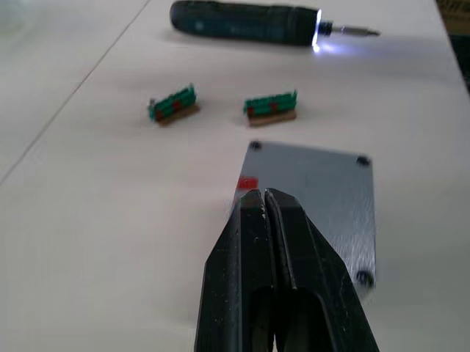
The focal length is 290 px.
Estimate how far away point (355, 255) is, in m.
0.132
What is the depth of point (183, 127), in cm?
26.1
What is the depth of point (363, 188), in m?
0.155
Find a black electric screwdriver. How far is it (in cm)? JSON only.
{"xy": [276, 23], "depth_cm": 29.7}
